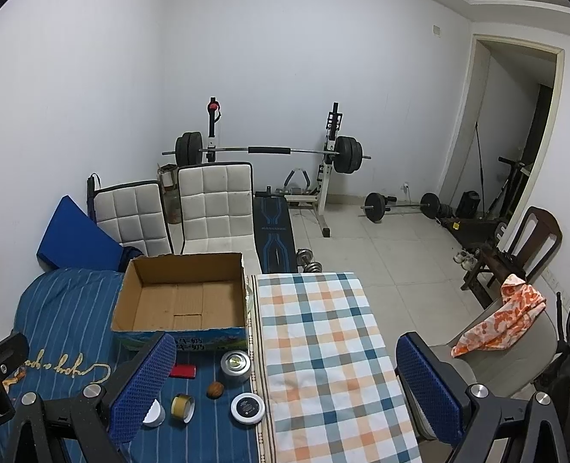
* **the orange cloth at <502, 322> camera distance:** 74.5 cm
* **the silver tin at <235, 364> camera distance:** 54.5 cm
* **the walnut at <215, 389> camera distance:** 50.6 cm
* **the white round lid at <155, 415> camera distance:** 41.9 cm
